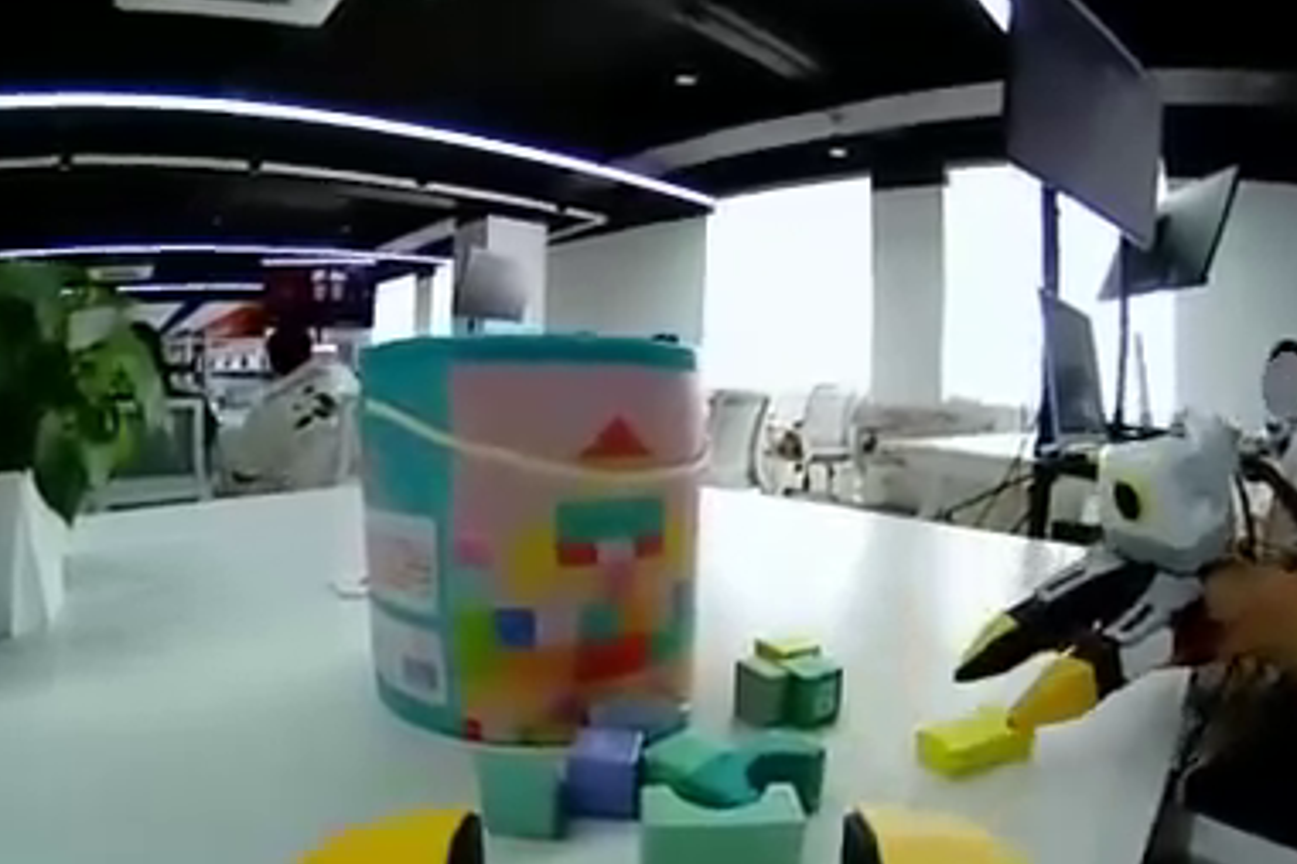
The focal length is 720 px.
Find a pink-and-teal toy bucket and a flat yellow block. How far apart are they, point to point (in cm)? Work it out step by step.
Pink-and-teal toy bucket: at (530, 531), depth ≈ 32.9 cm
Flat yellow block: at (971, 739), depth ≈ 32.0 cm
Difference in the image plane ≈ 23.8 cm
Depth difference = 32.9 - 32.0 = 0.9 cm
Straight-line distance = √(difference in the image plane² + depth difference²) = √(23.8² + 0.9²) = 23.8 cm
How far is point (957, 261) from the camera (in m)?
4.456
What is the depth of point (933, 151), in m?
4.408
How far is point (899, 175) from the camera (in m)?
4.578
